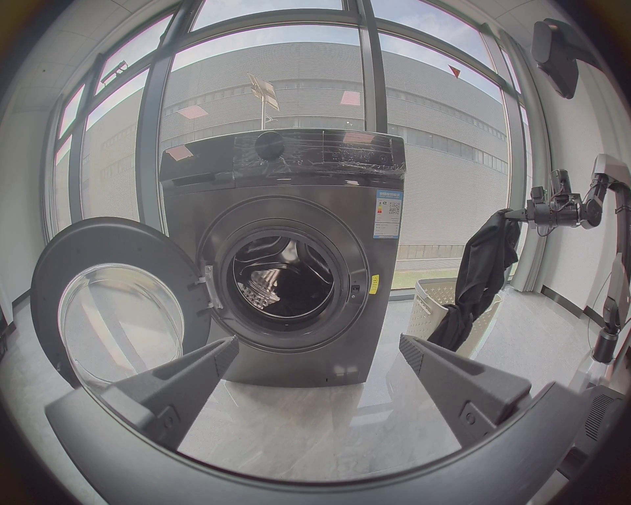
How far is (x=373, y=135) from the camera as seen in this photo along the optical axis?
1.040 feet

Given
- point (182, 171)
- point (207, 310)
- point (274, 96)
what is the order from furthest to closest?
point (274, 96)
point (207, 310)
point (182, 171)

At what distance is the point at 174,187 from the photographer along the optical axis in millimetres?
328

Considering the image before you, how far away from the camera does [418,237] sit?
3.504 feet

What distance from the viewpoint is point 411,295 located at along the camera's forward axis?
3.794 feet

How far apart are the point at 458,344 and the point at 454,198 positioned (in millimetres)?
1006

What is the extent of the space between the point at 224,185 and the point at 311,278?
0.372 metres

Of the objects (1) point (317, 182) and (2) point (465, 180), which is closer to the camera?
(1) point (317, 182)

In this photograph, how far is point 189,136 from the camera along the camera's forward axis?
82.5cm

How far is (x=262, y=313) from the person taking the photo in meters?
0.530

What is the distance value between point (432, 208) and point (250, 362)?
1.317 metres

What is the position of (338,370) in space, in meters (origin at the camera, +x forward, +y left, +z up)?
(0.531, -0.085, -0.420)

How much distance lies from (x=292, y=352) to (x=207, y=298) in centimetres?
30.8

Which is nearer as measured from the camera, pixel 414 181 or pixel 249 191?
pixel 249 191

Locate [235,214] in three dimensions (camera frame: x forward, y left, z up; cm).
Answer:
(36.2, 17.9, 8.5)

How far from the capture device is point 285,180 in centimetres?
33.7

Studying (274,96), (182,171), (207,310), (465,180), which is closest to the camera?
(182,171)

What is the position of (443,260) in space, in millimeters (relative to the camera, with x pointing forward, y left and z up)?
(1146, -1011, -62)

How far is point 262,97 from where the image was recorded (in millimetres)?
772

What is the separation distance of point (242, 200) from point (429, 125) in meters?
1.207

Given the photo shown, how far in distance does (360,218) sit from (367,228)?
0.028 metres

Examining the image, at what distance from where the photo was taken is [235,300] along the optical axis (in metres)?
0.458

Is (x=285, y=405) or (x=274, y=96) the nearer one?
(x=285, y=405)
